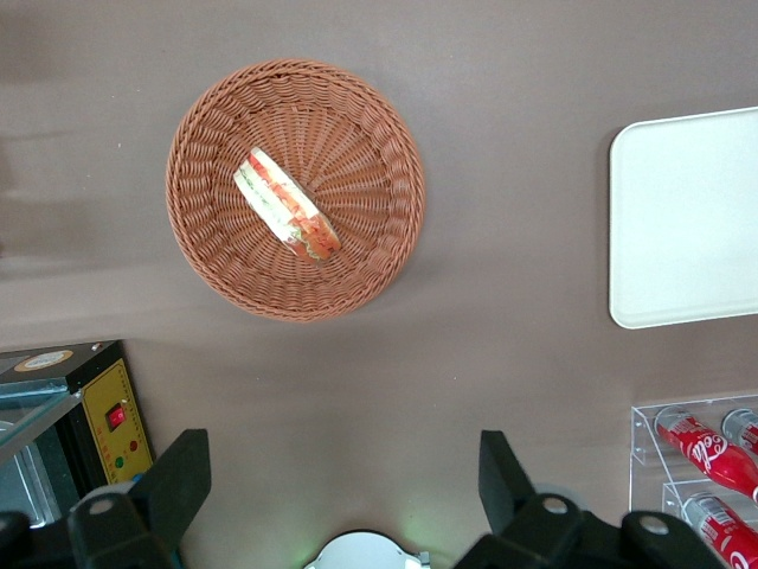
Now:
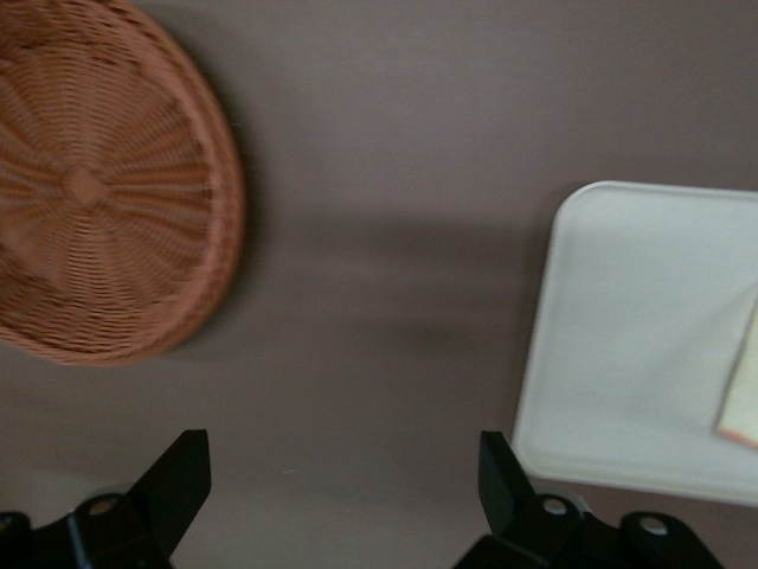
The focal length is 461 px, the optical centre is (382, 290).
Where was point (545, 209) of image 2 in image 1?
[602, 149]
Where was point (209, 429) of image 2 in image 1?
[393, 361]
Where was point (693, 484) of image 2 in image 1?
[728, 311]
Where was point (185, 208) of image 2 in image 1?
[370, 197]
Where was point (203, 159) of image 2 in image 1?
[382, 160]
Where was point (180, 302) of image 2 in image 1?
[383, 259]
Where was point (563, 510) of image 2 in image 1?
on the gripper
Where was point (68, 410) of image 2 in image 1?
[282, 374]
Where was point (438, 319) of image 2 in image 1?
[546, 237]
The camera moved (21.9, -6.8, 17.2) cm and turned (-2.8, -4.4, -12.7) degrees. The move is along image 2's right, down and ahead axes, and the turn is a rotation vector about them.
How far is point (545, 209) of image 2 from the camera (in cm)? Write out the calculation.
Match in image 1: (602, 149)
Lens distortion: small
Without the rotation = (602, 149) rotated by (2.8, 4.4, 12.7) degrees = (681, 177)
Disparity in x = 681 - 545 = 136 px
Pixels from centre = 681 - 382 = 299 px
Depth = (focal length * move right - pixels from centre * move ahead) / disparity = (461 * 21.9 - 299 * 17.2) / 136 = (10095.9 - 5142.8) / 136 = 4953.1 / 136 = 36.4 cm
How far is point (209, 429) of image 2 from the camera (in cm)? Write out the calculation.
Match in image 1: (393, 361)
Lens distortion: small
Without the rotation = (393, 361) rotated by (2.8, 4.4, 12.7) degrees = (415, 343)
Disparity in x = 415 - 209 = 206 px
Pixels from centre = 415 - 382 = 33 px
Depth = (focal length * move right - pixels from centre * move ahead) / disparity = (461 * 21.9 - 33 * 17.2) / 206 = (10095.9 - 567.6) / 206 = 9528.3 / 206 = 46.3 cm
